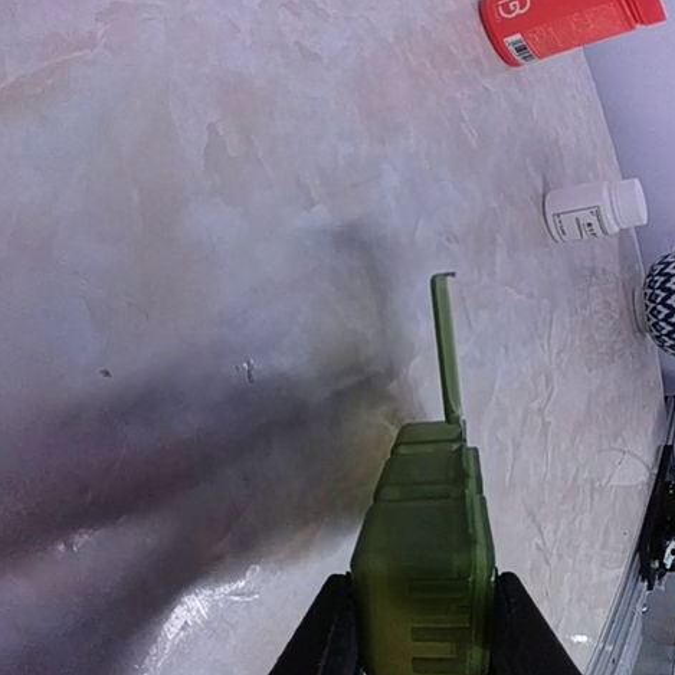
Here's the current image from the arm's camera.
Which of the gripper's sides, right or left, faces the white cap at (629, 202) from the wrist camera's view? right
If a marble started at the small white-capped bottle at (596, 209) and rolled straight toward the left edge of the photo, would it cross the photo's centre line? yes
